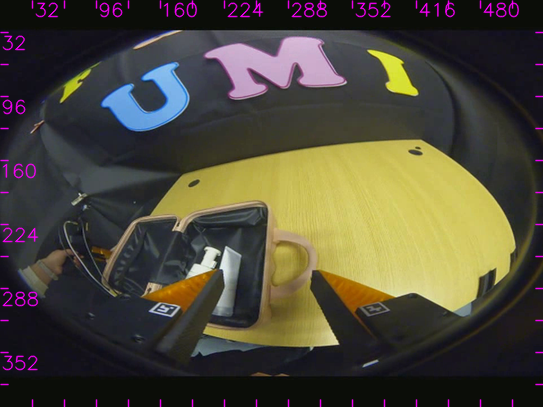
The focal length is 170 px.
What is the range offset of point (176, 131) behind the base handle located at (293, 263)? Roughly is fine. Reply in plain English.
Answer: Close to 23 centimeters.
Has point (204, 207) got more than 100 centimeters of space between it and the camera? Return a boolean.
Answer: false
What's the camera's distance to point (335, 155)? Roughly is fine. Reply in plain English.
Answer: About 54 centimeters.
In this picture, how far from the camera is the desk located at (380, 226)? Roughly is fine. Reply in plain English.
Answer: Depth: 29 centimeters.
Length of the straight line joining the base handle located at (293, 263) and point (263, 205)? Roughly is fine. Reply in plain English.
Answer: Roughly 14 centimeters.
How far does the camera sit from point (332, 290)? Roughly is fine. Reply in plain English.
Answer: It's about 10 centimeters away.
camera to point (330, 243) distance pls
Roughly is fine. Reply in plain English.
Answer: Close to 30 centimeters.
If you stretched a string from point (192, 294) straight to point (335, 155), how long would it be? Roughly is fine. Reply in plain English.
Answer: ~59 centimeters
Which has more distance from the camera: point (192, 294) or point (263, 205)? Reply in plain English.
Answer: Looks like point (263, 205).
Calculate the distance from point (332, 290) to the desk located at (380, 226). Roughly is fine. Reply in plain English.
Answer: About 27 centimeters apart.
